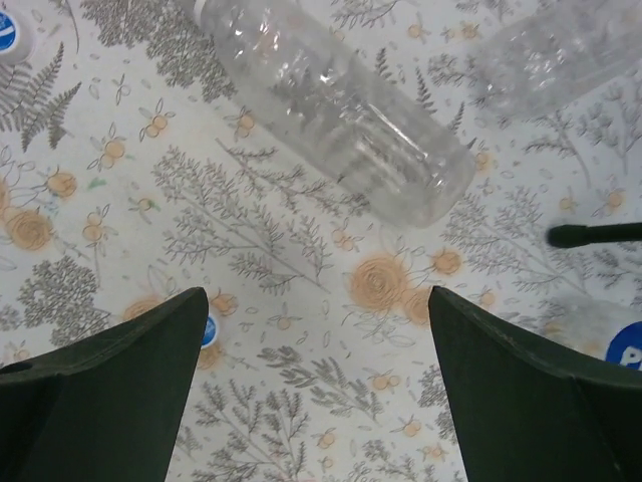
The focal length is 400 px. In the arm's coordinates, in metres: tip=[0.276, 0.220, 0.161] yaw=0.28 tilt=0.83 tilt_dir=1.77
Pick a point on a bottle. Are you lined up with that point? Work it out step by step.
Bottle: pixel (304, 84)
Going straight down, the gripper lands at: (303, 262)
Gap right in the image: about 0.002 m
Gap up in the image: about 0.129 m
Image right, in the arm's axes = (cos(yaw), sin(yaw)) = (cos(0.28), sin(0.28)) = (0.961, 0.276)
Image up, in the arm's axes = (-sin(yaw), cos(yaw)) = (-0.276, 0.961)
Move = gap right * image right + gap up * image up = 0.002 * (0.961, 0.276) + 0.129 * (-0.276, 0.961) = (-0.034, 0.125) m
Target = tip + move = (0.276, 0.220) + (-0.034, 0.125) = (0.242, 0.345) m
Distance to move = sqrt((-0.034)^2 + 0.125^2) = 0.130 m
Lined up (within 0.02 m)? 0.130 >= 0.02, so no
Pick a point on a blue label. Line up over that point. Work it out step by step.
Blue label: pixel (625, 348)
Going straight down, the gripper lands at: (303, 262)
Gap right in the image: about 0.197 m
Gap up in the image: about -0.049 m
Image right, in the arm's axes = (cos(yaw), sin(yaw)) = (cos(0.28), sin(0.28)) = (0.961, 0.276)
Image up, in the arm's axes = (-sin(yaw), cos(yaw)) = (-0.276, 0.961)
Move = gap right * image right + gap up * image up = 0.197 * (0.961, 0.276) + (-0.049) * (-0.276, 0.961) = (0.203, 0.007) m
Target = tip + move = (0.276, 0.220) + (0.203, 0.007) = (0.479, 0.227) m
Distance to move = sqrt(0.203^2 + 0.007^2) = 0.203 m
Lined up to begin with (within 0.02 m)? 0.203 >= 0.02, so no
